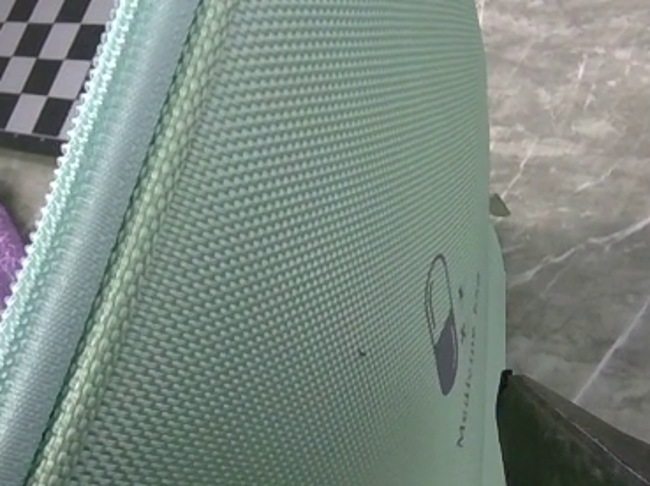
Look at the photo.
What's the distance between the gripper's fingertips and the lid at column 273, row 324? A rough figure will do.
About 0.07 m

